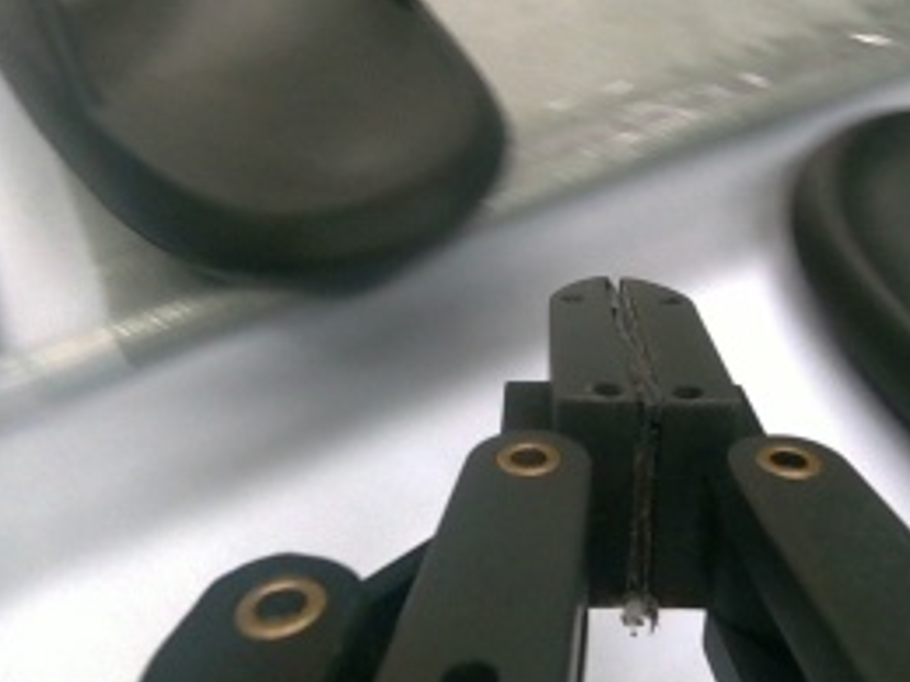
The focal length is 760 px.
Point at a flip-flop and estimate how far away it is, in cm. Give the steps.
Position in the image: (250, 92)
Endpoints: (29, 110), (498, 110)
Apparent size = 498 − 29 = 469 px
Physical size ≈ 10.4 cm
Distance = focal length × physical size / apparent size = 760 × 10.4 / 469 = 16.9 cm
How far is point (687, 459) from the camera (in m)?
0.083
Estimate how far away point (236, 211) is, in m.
0.146
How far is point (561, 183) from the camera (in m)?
0.200
